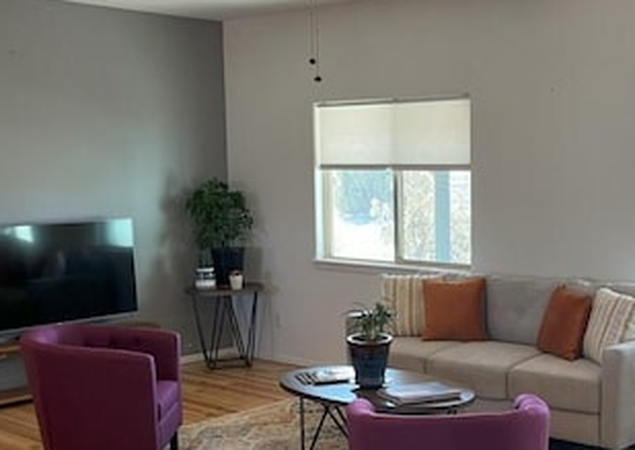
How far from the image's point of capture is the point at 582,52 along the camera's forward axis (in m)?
5.92

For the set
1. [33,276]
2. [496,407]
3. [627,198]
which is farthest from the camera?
[33,276]

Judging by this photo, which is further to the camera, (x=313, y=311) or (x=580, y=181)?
(x=313, y=311)

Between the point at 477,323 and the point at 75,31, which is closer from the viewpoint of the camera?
the point at 477,323

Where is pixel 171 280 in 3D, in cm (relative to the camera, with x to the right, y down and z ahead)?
(-117, 46, 810)

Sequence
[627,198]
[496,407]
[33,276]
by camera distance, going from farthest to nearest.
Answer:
[33,276]
[627,198]
[496,407]

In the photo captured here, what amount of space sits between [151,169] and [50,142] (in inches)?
34.1

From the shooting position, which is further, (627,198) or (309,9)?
(309,9)

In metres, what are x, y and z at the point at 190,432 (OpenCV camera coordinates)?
(-0.77, 1.27, 6.04)

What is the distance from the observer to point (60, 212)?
7416 mm

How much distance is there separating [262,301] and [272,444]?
8.80 feet

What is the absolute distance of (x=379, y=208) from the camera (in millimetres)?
7453

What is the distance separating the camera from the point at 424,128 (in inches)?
275

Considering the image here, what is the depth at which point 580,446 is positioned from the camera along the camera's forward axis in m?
5.40

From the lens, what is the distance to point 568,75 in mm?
6005

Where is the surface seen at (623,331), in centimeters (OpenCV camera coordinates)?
(168, 58, 522)

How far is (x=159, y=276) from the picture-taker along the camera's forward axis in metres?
8.02

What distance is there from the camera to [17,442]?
19.7ft

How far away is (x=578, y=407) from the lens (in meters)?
5.08

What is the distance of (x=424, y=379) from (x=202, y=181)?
3699 mm

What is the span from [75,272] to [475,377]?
3.20 meters

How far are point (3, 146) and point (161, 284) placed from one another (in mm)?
1629

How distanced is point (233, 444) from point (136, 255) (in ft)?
8.33
